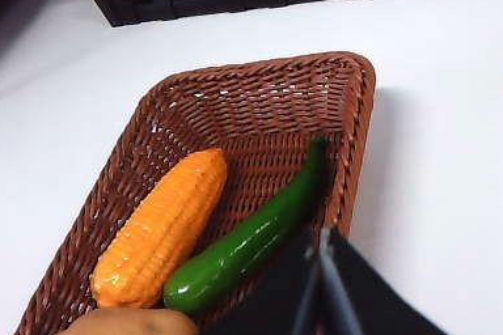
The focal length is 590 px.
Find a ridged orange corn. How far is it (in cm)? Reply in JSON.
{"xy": [155, 242], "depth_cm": 37.7}
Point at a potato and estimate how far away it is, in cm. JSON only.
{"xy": [114, 331], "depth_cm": 32.4}
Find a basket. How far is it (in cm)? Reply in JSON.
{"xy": [260, 111], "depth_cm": 47.7}
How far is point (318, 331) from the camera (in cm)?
12.3
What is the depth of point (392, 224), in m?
0.404
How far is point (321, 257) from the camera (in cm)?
11.5
